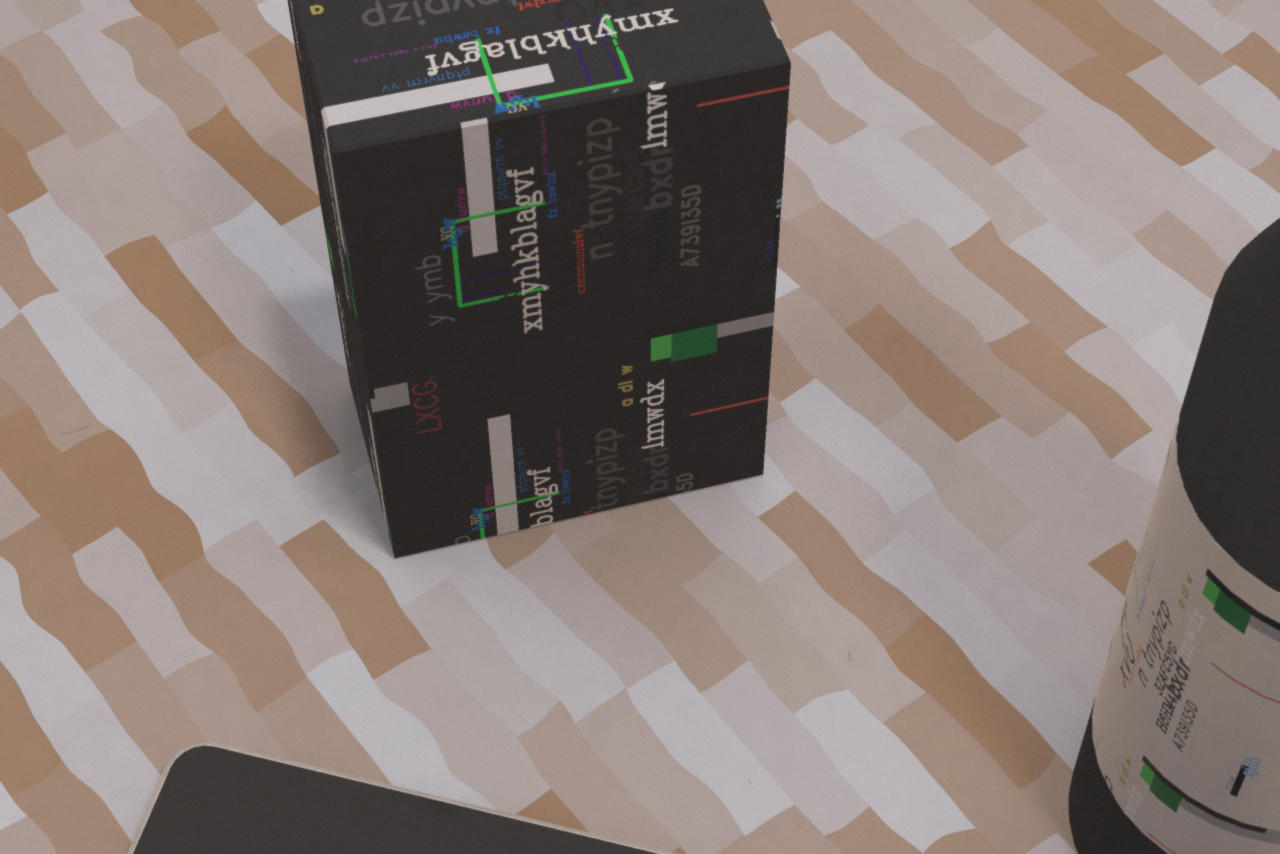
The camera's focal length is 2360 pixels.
Along the camera's viewing axis, the box seen at (548, 247) is 551 millimetres out.
The distance from the camera to the spot at pixel (1083, 844) is 575 millimetres.
Comparing the spot at pixel (932, 483) and the spot at pixel (1098, 781), the smaller distance from the camera belongs to the spot at pixel (1098, 781).
